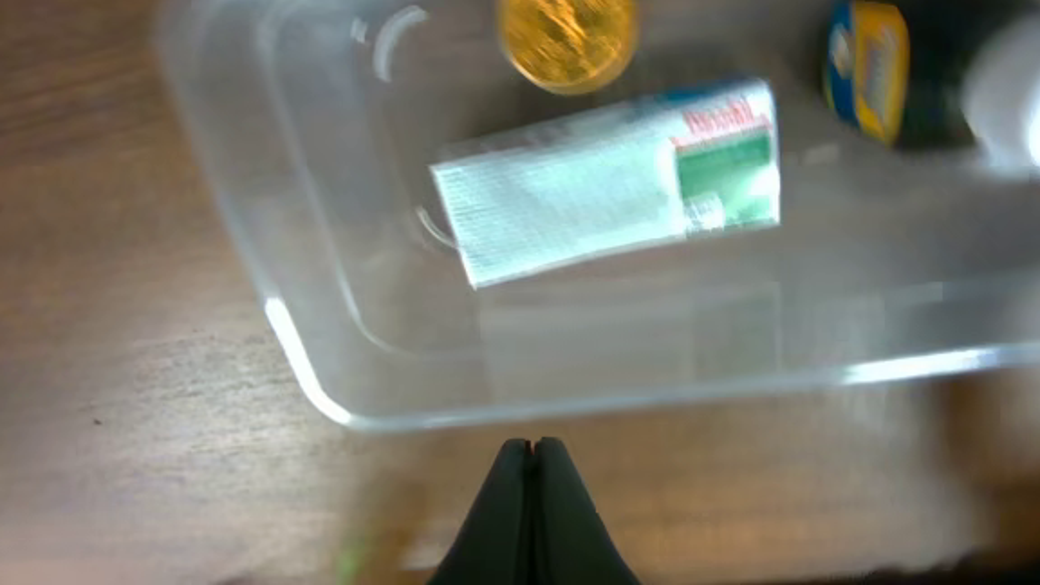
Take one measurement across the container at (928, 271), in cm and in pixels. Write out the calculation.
True size ~ 33.2 cm
Opposite edges: (208, 182), (993, 182)
Apparent size = 993 - 208 = 785 px
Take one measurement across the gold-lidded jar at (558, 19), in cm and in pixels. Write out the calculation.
True size ~ 4.0 cm
Opposite edges: (499, 19), (636, 19)
Apparent size = 636 - 499 = 137 px
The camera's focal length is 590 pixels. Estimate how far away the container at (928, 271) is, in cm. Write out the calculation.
Distance from the camera = focal length * true size / apparent size = 590 * 33.2 / 785 = 25.0 cm
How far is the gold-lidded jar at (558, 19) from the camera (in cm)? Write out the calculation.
Distance from the camera = focal length * true size / apparent size = 590 * 4.0 / 137 = 17.2 cm
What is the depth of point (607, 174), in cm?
21.0
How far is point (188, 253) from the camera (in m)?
0.273
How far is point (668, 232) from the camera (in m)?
0.222
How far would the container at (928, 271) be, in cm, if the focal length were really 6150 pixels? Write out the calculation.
Distance from the camera = focal length * true size / apparent size = 6150 * 33.2 / 785 = 260.1 cm
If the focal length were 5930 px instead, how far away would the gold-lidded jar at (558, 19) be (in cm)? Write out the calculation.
Distance from the camera = focal length * true size / apparent size = 5930 * 4.0 / 137 = 173.1 cm
